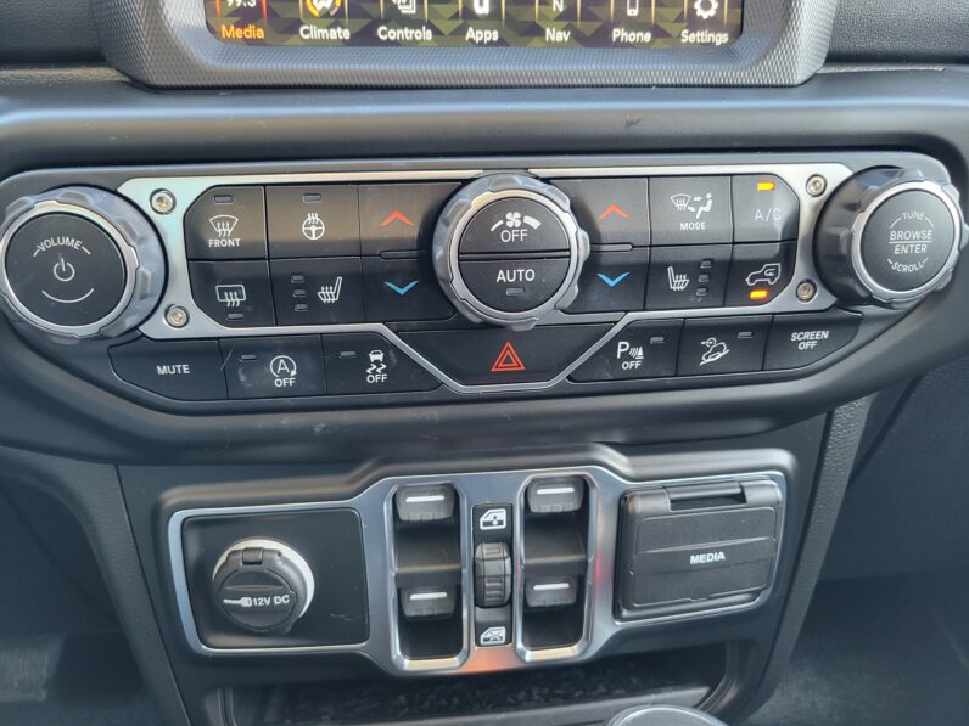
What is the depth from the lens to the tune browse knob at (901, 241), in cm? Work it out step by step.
Opposite edges: (910, 178), (909, 303)
Actual size across the line of sight ≈ 4.3 cm
Apparent size = √((910 - 909)² + (303 - 178)²) = 125 px
Focal length ≈ 730 px
Distance from the camera = focal length × actual size / apparent size = 730 × 4.3 / 125 = 25.1 cm
